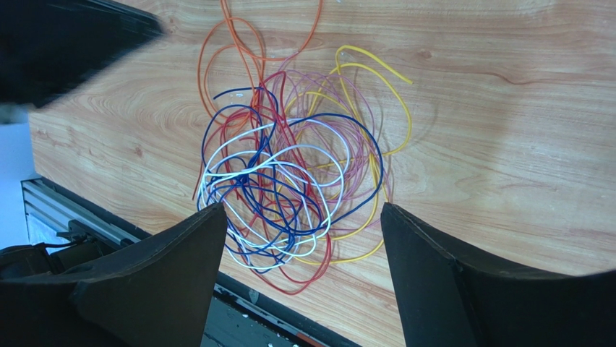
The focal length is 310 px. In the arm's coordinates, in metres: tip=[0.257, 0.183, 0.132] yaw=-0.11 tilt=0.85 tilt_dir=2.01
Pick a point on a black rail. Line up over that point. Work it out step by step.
Black rail: at (246, 293)
Where the gripper would land: (378, 170)
Gap right in the image ~ -0.166 m
Gap up in the image ~ -0.171 m
Image right, in the arm's axes = (cos(yaw), sin(yaw)) = (cos(-0.11), sin(-0.11)) = (0.994, -0.110)
Image up, in the arm's axes = (-sin(yaw), cos(yaw)) = (0.110, 0.994)
Move = gap right * image right + gap up * image up = -0.166 * (0.994, -0.110) + (-0.171) * (0.110, 0.994) = (-0.184, -0.152) m
Target = tip + move = (0.257, 0.183) + (-0.184, -0.152) = (0.073, 0.031) m
Distance to move = sqrt((-0.184)**2 + (-0.152)**2) = 0.239 m
Lined up already (within 0.02 m)? 0.239 >= 0.02, so no
